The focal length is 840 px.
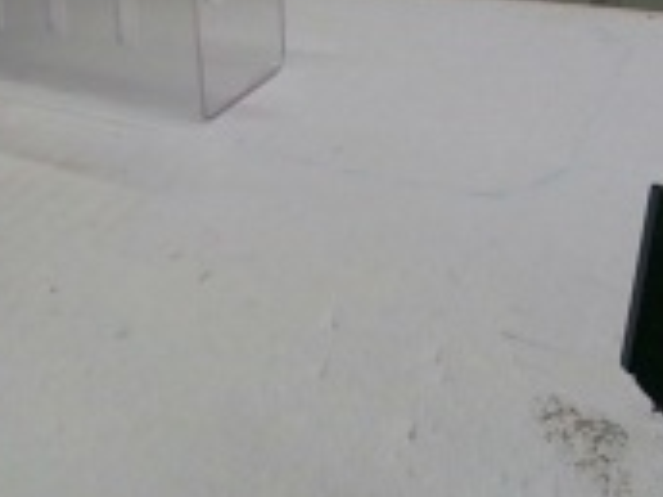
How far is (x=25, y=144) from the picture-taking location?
31.6cm

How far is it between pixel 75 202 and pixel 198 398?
10.8 centimetres

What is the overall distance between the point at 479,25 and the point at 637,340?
0.332 meters

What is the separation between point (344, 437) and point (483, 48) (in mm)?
250

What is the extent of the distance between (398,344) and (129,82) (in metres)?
0.178

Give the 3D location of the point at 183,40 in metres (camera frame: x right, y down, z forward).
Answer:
(-0.057, -0.079, 0.312)

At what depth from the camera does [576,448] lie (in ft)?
0.629

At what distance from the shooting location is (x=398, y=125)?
32.6 cm

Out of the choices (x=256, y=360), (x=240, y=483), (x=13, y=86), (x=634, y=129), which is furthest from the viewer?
(x=13, y=86)

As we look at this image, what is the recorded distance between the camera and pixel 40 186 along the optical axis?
0.288 m

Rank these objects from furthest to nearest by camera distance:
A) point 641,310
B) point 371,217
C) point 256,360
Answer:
1. point 371,217
2. point 256,360
3. point 641,310

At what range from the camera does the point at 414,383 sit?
0.207 m

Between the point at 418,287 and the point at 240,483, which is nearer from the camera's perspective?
the point at 240,483

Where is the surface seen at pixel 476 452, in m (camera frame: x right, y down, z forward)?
(0.030, 0.044, 0.190)

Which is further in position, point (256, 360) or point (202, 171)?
point (202, 171)

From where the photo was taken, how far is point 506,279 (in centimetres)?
24.3

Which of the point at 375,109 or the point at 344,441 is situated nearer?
the point at 344,441

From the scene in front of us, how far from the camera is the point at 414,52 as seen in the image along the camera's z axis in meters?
0.392

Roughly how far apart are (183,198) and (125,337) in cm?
7.4

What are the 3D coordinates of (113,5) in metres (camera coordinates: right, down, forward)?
(-0.086, -0.096, 0.318)

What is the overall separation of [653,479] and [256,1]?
25.6cm

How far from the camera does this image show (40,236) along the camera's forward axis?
261 mm

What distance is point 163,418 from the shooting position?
0.643 feet
